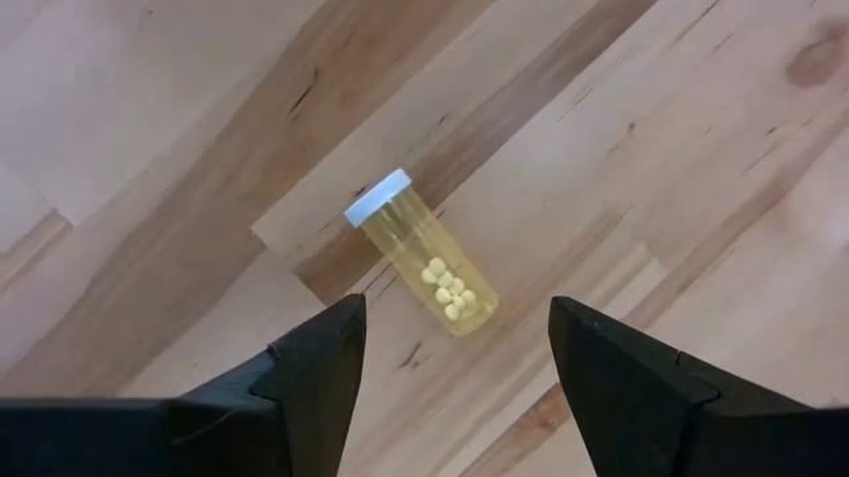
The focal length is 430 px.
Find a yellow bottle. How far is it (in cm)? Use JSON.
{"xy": [422, 270], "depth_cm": 16.9}
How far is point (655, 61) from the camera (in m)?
0.177
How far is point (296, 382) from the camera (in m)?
0.063
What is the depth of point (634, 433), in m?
0.073
